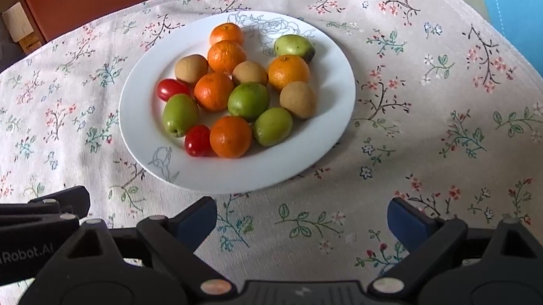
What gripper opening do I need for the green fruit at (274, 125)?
30 millimeters.
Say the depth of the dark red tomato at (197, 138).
195 millimeters.
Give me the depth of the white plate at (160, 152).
197 millimeters.
